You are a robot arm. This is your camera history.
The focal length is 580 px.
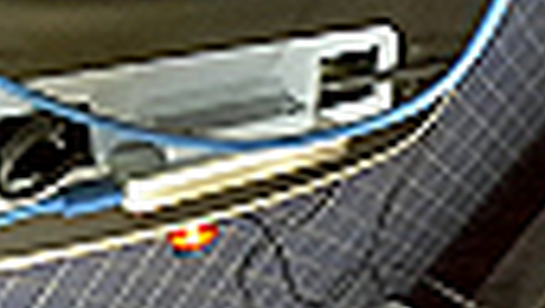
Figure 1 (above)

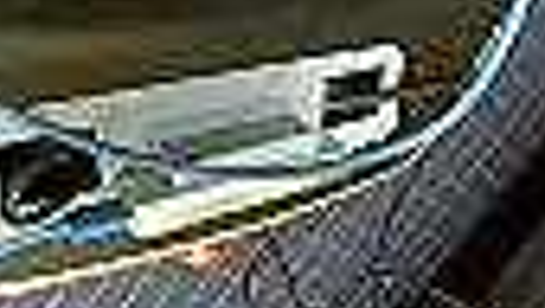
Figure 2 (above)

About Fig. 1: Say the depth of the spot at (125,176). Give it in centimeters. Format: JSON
{"value_cm": 21.8}
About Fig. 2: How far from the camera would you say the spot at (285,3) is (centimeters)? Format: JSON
{"value_cm": 25.2}
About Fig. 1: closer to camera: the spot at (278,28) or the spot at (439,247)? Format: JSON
{"value": "spot at (278,28)"}
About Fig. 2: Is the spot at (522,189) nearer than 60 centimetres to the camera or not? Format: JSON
{"value": false}
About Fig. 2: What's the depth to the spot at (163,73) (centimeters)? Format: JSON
{"value_cm": 23.4}
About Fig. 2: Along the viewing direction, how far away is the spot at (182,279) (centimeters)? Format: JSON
{"value_cm": 77.3}
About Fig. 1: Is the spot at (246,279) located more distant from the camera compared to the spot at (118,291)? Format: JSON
{"value": true}
